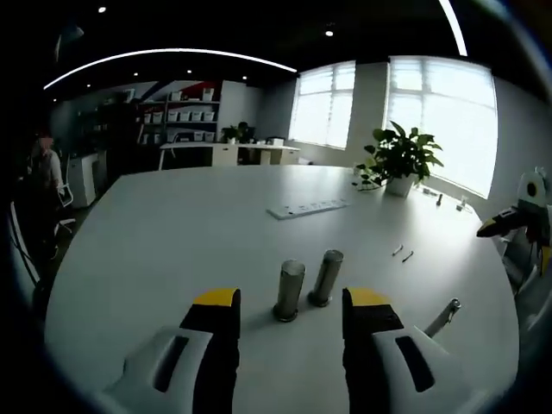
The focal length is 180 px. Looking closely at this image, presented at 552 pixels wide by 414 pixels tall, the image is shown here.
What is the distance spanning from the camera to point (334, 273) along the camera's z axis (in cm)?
16.4

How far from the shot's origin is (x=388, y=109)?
2.16 m

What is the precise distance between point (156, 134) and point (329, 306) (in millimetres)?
5342

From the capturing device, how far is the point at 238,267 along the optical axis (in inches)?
8.71

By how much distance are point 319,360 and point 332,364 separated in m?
0.01

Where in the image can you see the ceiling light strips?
(173, 50)

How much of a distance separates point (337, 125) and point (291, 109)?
5.167 ft

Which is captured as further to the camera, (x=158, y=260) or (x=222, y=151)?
(x=222, y=151)

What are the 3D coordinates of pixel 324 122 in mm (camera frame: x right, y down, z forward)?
(751, -1755, 3316)

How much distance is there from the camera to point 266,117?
191.36 inches

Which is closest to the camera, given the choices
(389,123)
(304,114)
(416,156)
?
(416,156)

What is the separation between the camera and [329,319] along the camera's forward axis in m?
0.16

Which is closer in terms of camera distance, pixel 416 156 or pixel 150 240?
pixel 150 240

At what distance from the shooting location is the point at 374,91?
2203 millimetres

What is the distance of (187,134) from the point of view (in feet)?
13.60

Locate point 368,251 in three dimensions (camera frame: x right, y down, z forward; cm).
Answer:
(14.4, 7.2, 29.6)

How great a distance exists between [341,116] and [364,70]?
104.5 cm

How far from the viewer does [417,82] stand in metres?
1.63

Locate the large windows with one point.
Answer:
[440,121]
